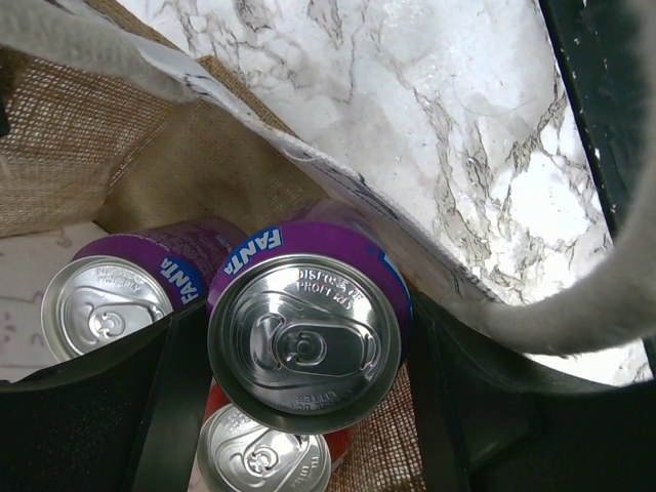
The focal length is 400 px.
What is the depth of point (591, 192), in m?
0.24
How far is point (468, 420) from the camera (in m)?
0.08
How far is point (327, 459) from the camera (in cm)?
15.3
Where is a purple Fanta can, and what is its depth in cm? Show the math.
Pixel: (309, 299)
Edge pixels: (254, 234), (360, 417)
Size in pixels = sqrt((360 - 254)^2 + (417 - 234)^2) = 211 px
Actual size ≈ 6.2 cm
Distance from the camera = focal length * actual size / size in pixels = 400 * 6.2 / 211 = 11.8 cm
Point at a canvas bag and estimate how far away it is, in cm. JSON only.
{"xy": [135, 135], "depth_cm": 22.5}
